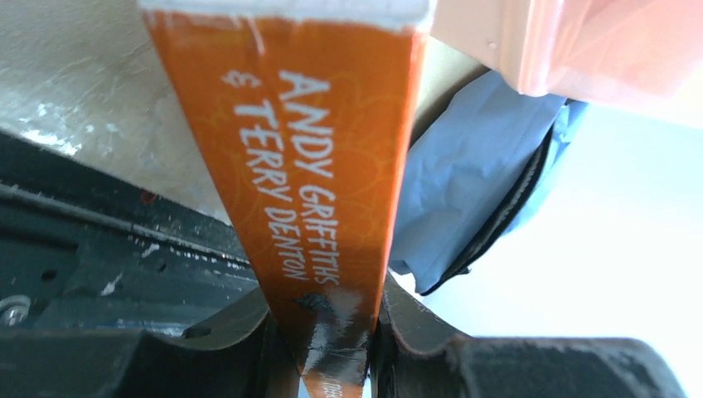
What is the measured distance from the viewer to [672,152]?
798mm

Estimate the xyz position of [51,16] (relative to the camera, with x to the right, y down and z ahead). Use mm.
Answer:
(-119, -72, 138)

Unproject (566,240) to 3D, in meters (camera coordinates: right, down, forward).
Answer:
(0.485, 0.091, 0.819)

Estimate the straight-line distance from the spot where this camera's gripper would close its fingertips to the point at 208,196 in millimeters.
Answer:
131

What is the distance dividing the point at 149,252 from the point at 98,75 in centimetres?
11.1

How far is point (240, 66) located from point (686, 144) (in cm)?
107.1

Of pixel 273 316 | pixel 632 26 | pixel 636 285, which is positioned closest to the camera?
pixel 273 316

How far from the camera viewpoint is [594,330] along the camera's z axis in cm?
74.4

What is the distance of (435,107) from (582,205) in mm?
632

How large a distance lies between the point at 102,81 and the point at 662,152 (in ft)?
3.413

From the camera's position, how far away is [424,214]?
39.8cm

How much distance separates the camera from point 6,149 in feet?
0.492

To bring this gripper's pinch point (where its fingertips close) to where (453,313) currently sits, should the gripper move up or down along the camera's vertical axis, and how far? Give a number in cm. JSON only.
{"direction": "down", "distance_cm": 24.9}

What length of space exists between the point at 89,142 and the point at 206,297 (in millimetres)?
154

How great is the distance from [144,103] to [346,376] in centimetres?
16.1

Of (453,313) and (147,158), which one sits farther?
(453,313)

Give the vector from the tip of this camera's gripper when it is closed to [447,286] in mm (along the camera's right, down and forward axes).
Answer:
(233, 189, 737)

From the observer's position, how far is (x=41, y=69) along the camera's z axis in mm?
144

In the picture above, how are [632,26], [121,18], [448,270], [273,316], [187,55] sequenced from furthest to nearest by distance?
[448,270], [632,26], [121,18], [273,316], [187,55]

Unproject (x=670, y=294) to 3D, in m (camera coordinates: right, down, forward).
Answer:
(0.637, 0.191, 0.718)

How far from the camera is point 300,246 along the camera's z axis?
0.066m

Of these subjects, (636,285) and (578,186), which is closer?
(636,285)

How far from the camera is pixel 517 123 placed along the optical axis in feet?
1.121

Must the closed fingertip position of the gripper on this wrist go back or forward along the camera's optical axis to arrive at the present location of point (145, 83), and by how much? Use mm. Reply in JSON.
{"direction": "forward", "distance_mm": 26}

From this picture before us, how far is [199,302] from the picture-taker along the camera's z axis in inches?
11.01

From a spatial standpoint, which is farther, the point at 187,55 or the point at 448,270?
the point at 448,270

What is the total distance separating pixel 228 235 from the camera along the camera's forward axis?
27.2cm
